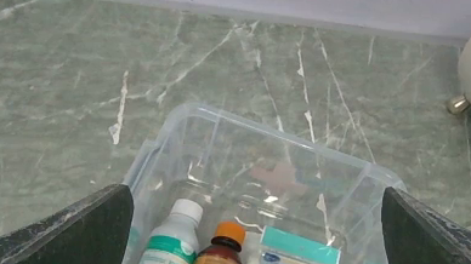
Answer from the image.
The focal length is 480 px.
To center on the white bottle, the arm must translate left.
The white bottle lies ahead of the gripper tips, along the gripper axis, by 103 mm.
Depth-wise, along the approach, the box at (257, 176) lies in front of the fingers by 190 mm.
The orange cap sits 303 mm from the gripper's fingertips.
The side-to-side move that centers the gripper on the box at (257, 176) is 20 mm to the left.
